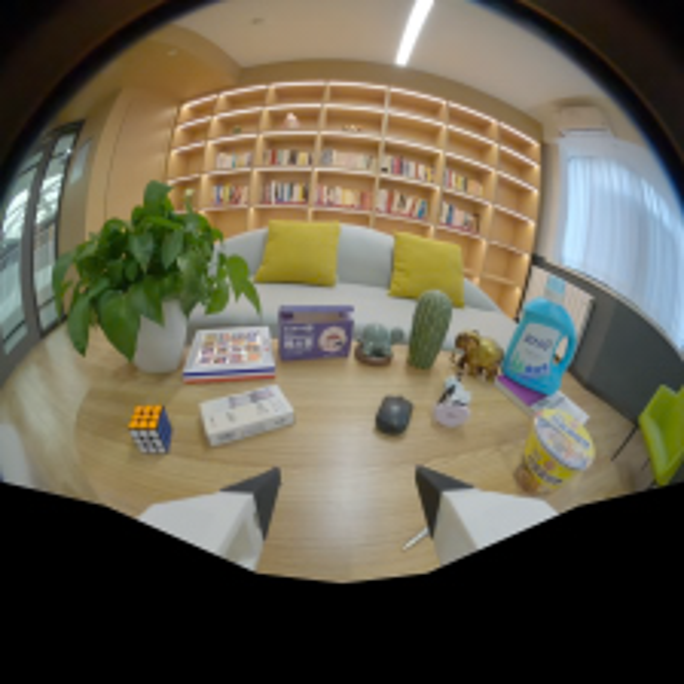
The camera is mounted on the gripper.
Give the pixel coordinates of the dark mouse.
<395, 413>
Point to a wooden table.
<328, 459>
Point to any green cactus, then give the depth in inches.
<429, 328>, 21.8 inches
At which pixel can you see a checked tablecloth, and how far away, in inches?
checked tablecloth not visible
